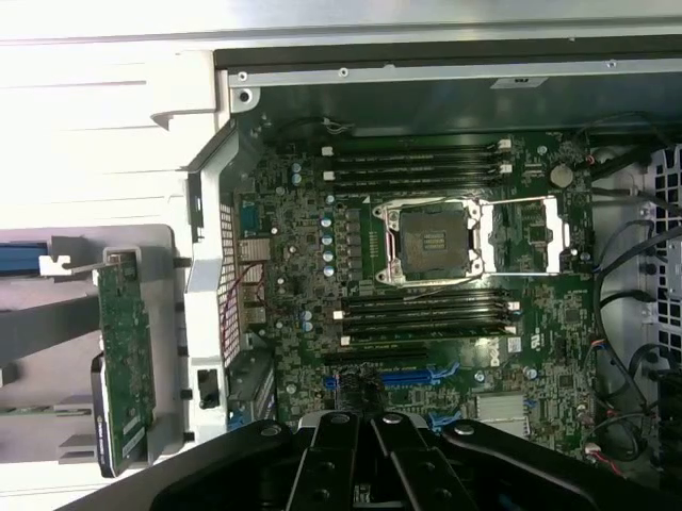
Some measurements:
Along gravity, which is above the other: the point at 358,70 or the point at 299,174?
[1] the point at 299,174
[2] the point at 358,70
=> [2] the point at 358,70
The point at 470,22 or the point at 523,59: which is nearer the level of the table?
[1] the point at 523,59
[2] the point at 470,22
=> [2] the point at 470,22
